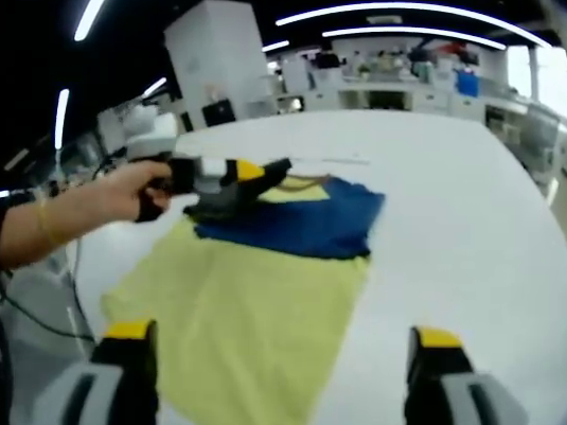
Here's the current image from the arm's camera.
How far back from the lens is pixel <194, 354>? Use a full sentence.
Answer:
Measured from the camera, pixel <194, 354> is 19 centimeters away.
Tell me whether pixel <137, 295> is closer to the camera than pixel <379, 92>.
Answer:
Yes.
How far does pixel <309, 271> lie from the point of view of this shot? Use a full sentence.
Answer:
The scene depth at pixel <309, 271> is 25 centimeters.
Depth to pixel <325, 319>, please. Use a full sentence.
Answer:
From the viewpoint of this photo, pixel <325, 319> is 20 centimeters away.
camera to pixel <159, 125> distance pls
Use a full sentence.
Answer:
The depth of pixel <159, 125> is 23 centimeters.
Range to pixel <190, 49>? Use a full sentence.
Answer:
Pixel <190, 49> appears at a camera distance of 222 centimeters.
